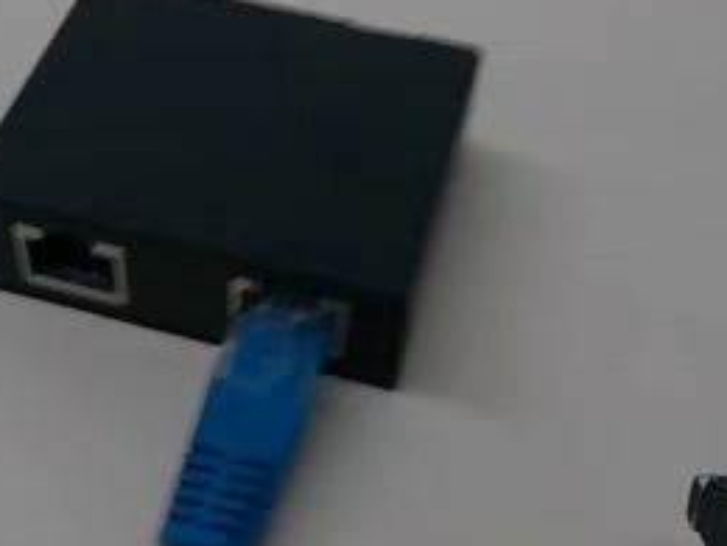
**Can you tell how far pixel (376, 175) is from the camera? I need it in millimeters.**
I'd estimate 131 millimeters.

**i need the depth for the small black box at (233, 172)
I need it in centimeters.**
That's 12.9 centimeters.

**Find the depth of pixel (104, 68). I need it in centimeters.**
Its depth is about 13.9 centimeters.

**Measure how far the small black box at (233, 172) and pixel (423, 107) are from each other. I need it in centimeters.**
I get 2.6 centimeters.

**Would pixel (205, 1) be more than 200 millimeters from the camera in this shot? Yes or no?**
no

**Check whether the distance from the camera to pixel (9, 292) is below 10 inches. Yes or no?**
yes

